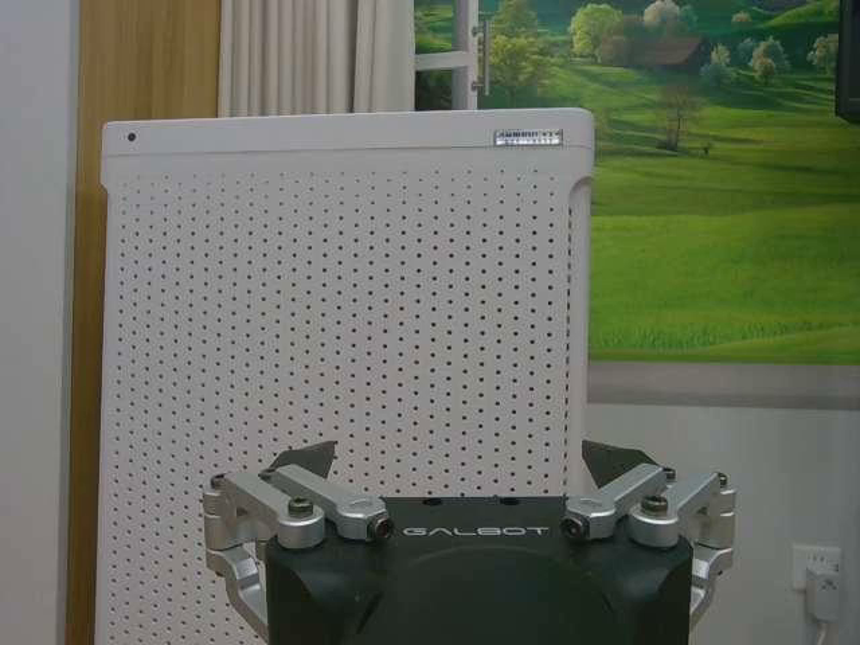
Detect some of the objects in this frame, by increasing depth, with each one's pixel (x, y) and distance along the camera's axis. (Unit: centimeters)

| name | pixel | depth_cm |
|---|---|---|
| white perforated panel | [399, 293] | 55.9 |
| white power plug | [823, 582] | 95.7 |
| white wall socket | [804, 555] | 98.7 |
| beige curtain | [278, 57] | 98.8 |
| green landscape picture | [726, 207] | 101.5 |

